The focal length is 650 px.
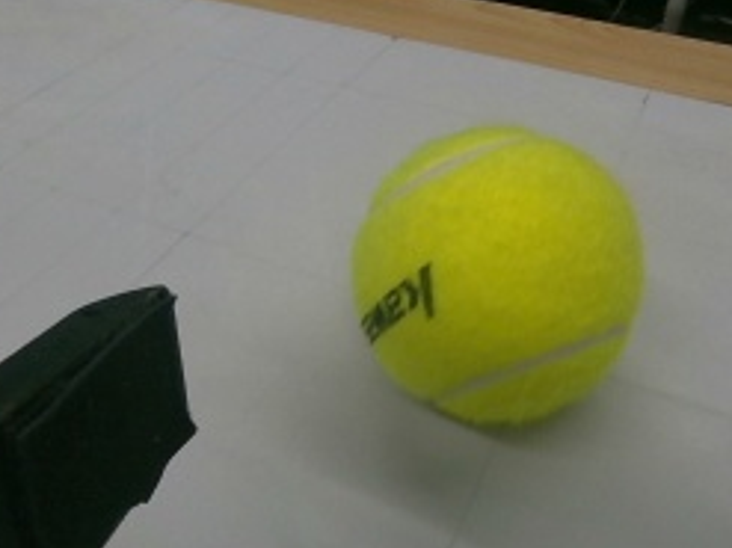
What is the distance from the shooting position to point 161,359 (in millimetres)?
86

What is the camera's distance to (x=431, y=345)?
12.4cm

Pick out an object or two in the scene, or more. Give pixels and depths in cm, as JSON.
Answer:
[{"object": "table", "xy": [703, 63], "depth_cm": 30.2}, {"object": "white sheet", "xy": [111, 161], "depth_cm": 25.2}]

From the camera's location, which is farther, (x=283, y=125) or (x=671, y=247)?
(x=283, y=125)

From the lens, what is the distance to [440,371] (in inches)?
5.00

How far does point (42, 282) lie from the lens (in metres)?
0.208

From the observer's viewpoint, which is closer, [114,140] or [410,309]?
[410,309]

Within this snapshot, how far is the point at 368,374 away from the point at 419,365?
4.4 cm

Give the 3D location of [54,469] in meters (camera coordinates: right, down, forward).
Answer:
(-0.030, 0.019, 0.066)

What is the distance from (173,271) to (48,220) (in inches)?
2.17

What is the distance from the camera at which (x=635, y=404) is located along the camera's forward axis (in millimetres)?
158

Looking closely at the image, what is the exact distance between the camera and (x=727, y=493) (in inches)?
5.45

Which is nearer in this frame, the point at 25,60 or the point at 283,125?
the point at 283,125

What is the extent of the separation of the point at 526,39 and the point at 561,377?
24.3cm

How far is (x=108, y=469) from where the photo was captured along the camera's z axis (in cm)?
7.4

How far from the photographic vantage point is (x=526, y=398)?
13.0 cm

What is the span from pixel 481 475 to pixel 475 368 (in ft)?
0.129

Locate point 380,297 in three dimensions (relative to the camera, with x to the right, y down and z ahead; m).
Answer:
(0.003, 0.005, 0.131)
